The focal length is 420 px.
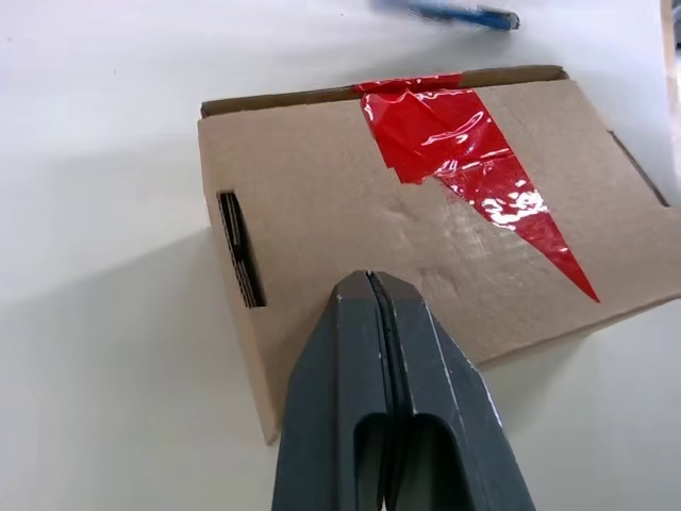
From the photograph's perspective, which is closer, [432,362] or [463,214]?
[432,362]

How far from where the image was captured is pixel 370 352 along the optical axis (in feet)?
0.214

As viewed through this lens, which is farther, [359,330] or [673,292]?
[673,292]

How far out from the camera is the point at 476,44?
9.09 inches

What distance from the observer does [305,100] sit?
0.125 metres

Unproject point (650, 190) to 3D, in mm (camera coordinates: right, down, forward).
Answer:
(96, -21, 127)

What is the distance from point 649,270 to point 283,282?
99 millimetres

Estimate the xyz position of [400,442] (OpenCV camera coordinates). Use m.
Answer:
(0.009, 0.027, 0.061)

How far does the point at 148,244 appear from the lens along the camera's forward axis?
5.85 inches

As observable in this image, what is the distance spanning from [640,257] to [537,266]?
0.032 meters

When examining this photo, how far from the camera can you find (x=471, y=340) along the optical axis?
3.87 inches

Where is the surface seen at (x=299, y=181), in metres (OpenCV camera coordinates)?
(-0.011, -0.020, 0.111)

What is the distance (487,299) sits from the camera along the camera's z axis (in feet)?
0.337

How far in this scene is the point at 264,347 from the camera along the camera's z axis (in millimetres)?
89

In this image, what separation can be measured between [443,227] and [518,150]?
4.0 cm

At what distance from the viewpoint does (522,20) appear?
0.247 meters

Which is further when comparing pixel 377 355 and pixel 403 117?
pixel 403 117

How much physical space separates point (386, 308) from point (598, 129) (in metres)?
0.108

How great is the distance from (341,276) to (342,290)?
1.3cm

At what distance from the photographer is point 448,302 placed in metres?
0.102
